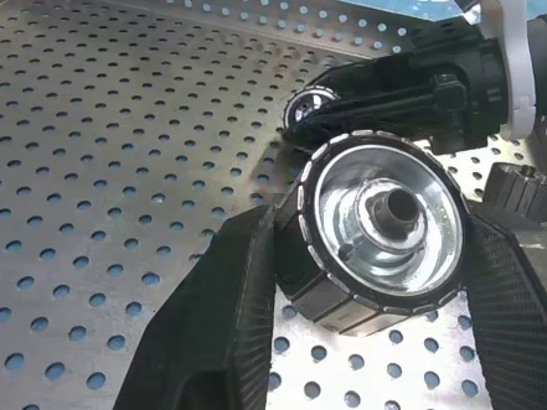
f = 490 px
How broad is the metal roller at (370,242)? The metal roller at (370,242): about 38mm.
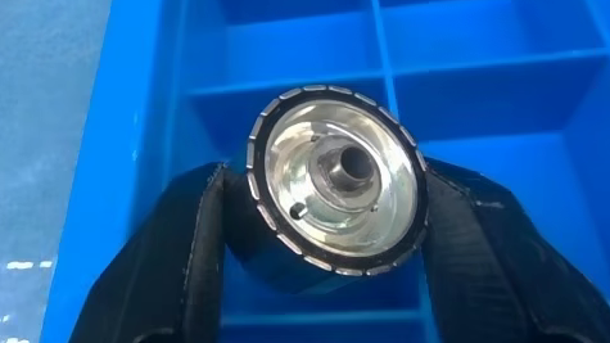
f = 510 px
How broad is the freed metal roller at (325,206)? The freed metal roller at (325,206): about 38mm.
